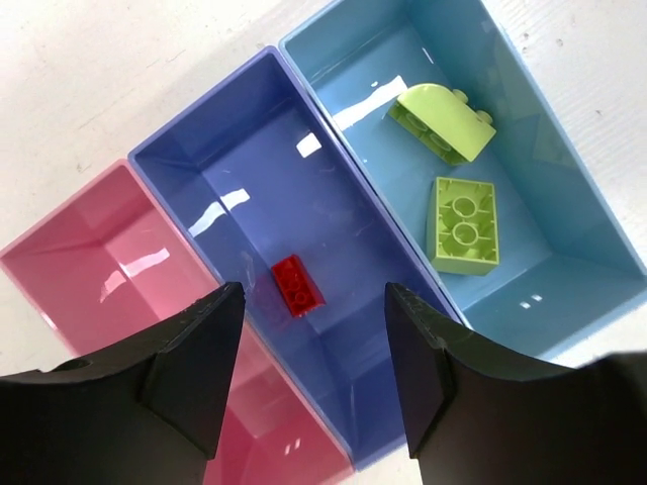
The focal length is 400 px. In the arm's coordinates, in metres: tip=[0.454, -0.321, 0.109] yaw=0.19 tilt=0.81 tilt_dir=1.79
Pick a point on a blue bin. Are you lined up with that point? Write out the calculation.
Blue bin: at (250, 172)
Going straight down, the gripper lands at: (321, 264)
Gap right in the picture ≈ -0.040 m
Gap up in the picture ≈ 0.053 m
Picture right, in the arm's axes = (cos(yaw), sin(yaw)) = (cos(0.19), sin(0.19)) = (0.982, 0.189)
Picture up, in the arm's axes = (-sin(yaw), cos(yaw)) = (-0.189, 0.982)
Move = gap right · picture right + gap up · picture up = -0.040 · (0.982, 0.189) + 0.053 · (-0.189, 0.982) = (-0.049, 0.044) m
Target = tip + move = (0.454, -0.321) + (-0.049, 0.044) = (0.405, -0.277) m
Length of the move = √((-0.049)² + 0.044²) = 0.066 m
Lined up (within 0.02 m)? 0.066 ≥ 0.02, so no
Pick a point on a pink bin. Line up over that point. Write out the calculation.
Pink bin: at (106, 268)
Going straight down, the gripper lands at: (321, 264)
Gap right in the picture ≈ -0.121 m
Gap up in the picture ≈ 0.000 m
Picture right, in the arm's axes = (cos(yaw), sin(yaw)) = (cos(0.19), sin(0.19)) = (0.982, 0.189)
Picture up, in the arm's axes = (-sin(yaw), cos(yaw)) = (-0.189, 0.982)
Move = gap right · picture right + gap up · picture up = -0.121 · (0.982, 0.189) + 0.000 · (-0.189, 0.982) = (-0.119, -0.023) m
Target = tip + move = (0.454, -0.321) + (-0.119, -0.023) = (0.335, -0.344) m
Length of the move = √((-0.119)² + (-0.023)²) = 0.121 m
Lined up before the move (within 0.02 m)? 0.121 ≥ 0.02, so no
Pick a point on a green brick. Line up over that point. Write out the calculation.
Green brick: at (461, 217)
Going straight down, the gripper lands at: (321, 264)
Gap right in the picture ≈ 0.075 m
Gap up in the picture ≈ 0.027 m
Picture right, in the arm's axes = (cos(yaw), sin(yaw)) = (cos(0.19), sin(0.19)) = (0.982, 0.189)
Picture up, in the arm's axes = (-sin(yaw), cos(yaw)) = (-0.189, 0.982)
Move = gap right · picture right + gap up · picture up = 0.075 · (0.982, 0.189) + 0.027 · (-0.189, 0.982) = (0.069, 0.041) m
Target = tip + move = (0.454, -0.321) + (0.069, 0.041) = (0.523, -0.280) m
Length of the move = √(0.069² + 0.041²) = 0.080 m
Lined up before the move (within 0.02 m)? 0.080 ≥ 0.02, so no
